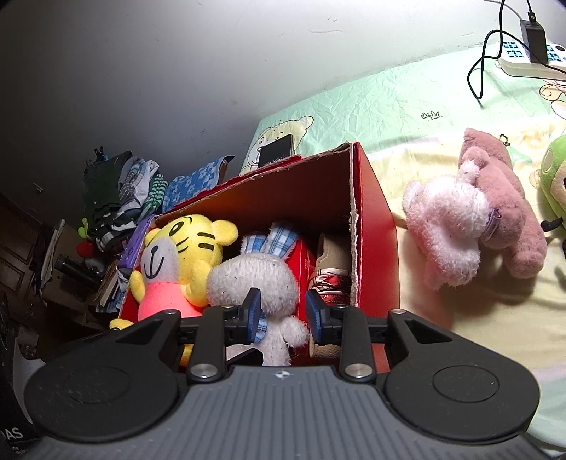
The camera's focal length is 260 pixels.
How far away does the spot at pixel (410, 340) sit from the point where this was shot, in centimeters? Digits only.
6.6
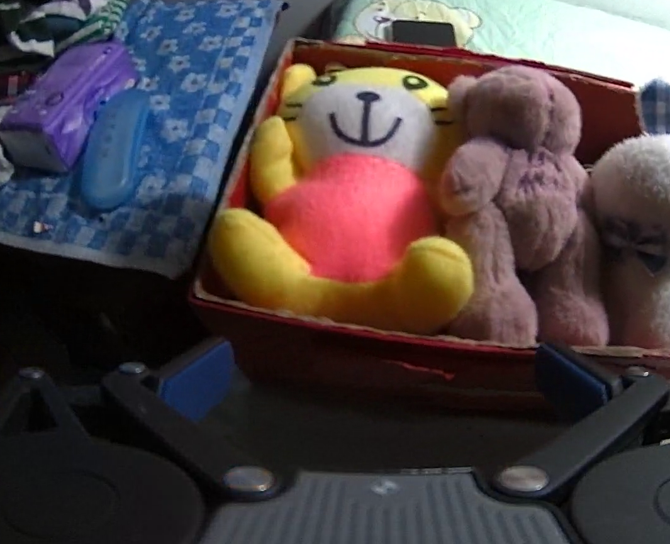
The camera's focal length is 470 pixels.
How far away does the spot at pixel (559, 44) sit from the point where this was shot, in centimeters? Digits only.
47.8
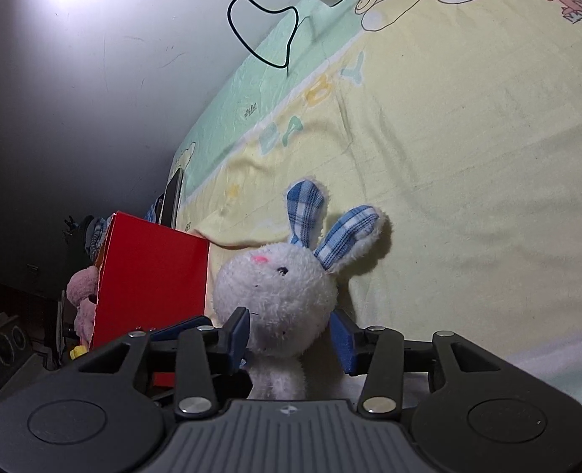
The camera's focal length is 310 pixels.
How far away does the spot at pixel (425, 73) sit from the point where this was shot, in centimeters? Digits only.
19.3
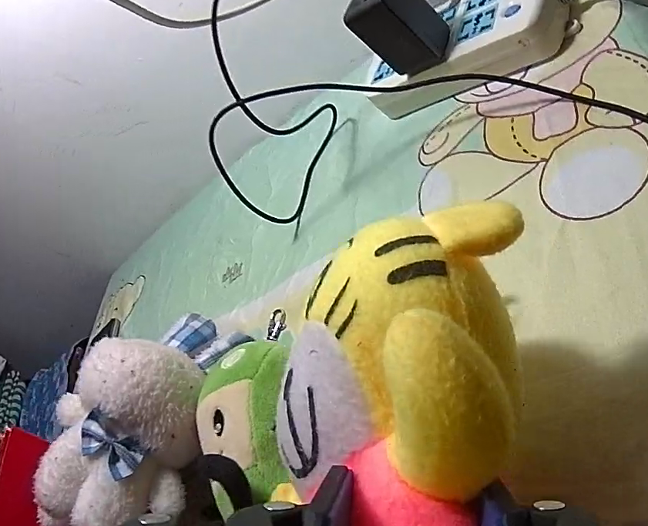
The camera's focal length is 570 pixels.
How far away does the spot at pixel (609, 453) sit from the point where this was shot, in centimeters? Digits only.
18.9
